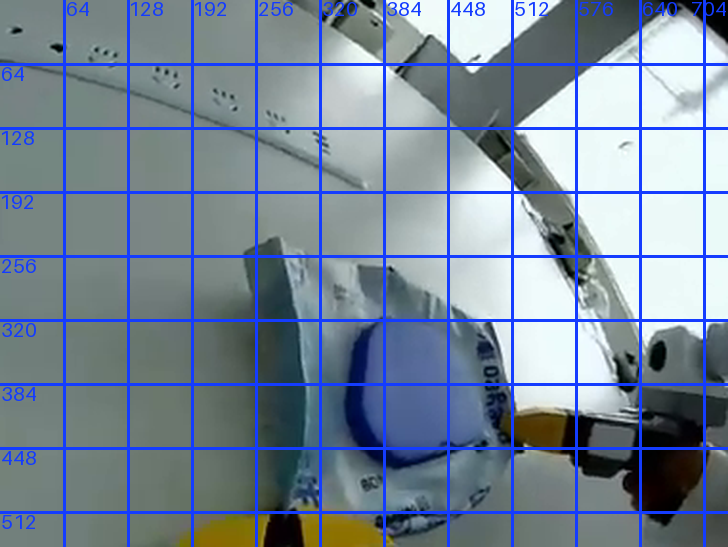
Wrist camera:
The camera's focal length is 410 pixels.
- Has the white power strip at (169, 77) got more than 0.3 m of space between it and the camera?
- nope
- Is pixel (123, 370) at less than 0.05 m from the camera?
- nope
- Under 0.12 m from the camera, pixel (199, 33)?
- nope
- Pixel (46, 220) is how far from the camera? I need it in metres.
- about 0.106 m
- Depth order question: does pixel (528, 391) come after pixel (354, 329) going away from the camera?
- yep
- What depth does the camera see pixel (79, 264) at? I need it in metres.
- about 0.108 m
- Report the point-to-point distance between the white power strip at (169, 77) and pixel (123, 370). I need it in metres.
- about 0.192 m
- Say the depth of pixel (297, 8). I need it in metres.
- about 0.648 m
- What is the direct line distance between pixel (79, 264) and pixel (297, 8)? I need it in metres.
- about 0.741 m
